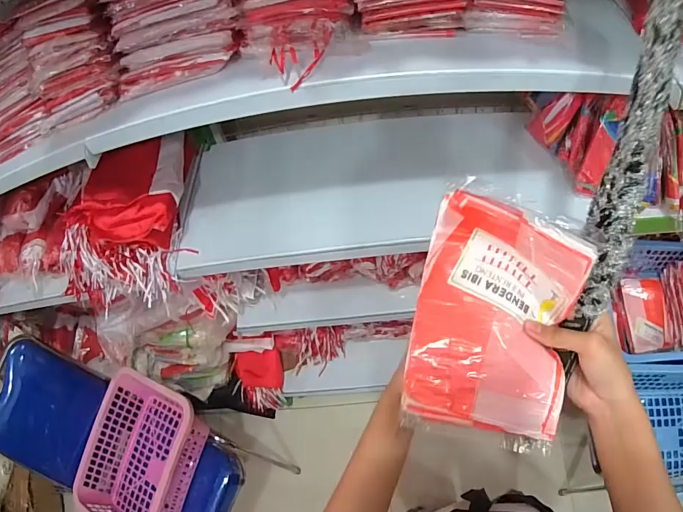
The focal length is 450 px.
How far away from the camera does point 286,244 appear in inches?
33.94

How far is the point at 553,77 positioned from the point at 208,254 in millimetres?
688

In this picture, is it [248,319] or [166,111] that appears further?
[248,319]

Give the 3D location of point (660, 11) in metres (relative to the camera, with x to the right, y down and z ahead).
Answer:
(0.281, -0.250, 0.303)

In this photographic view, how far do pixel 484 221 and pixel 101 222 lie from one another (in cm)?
76.8

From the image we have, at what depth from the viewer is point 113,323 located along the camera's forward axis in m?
1.250

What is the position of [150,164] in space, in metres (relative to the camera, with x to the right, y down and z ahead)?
(-0.399, -0.187, 0.850)

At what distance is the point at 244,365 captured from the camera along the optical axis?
4.622 ft

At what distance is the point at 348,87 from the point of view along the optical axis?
544mm

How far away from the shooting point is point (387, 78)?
53.8 cm

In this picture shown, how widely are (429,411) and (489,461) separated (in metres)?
1.104

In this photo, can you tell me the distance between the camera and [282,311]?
3.918 ft

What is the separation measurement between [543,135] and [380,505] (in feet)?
2.500

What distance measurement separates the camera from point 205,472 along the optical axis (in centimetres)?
101.3

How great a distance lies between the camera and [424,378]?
36.4 centimetres

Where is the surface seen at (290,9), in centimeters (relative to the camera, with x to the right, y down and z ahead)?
(-9.0, -33.3, 54.8)

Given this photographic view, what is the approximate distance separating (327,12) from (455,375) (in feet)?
1.566

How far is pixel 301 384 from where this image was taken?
146.0cm

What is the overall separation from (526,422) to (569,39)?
535mm
